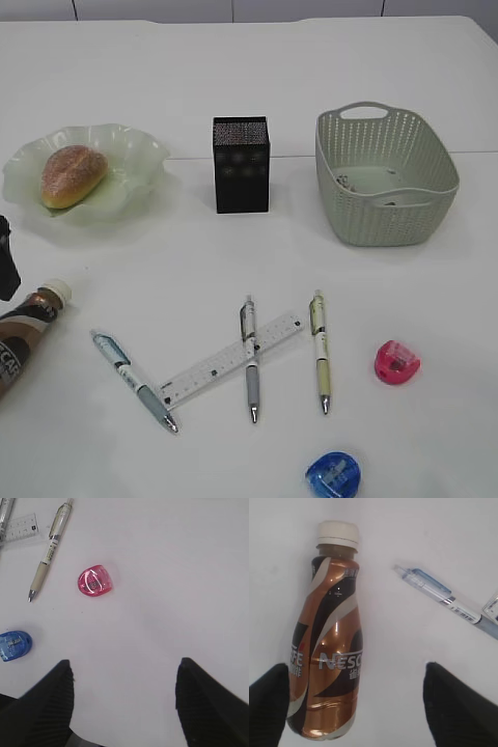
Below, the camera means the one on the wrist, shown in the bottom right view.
Does the ray from the fingers go within 1 cm of the bottle at (x=331, y=648)? Reply YES or NO. -> NO
What's the camera's distance to the bottle at (x=331, y=648) (centimetres)? Roughly is fine. Reply in plain English. -> It's roughly 18 cm from the lens.
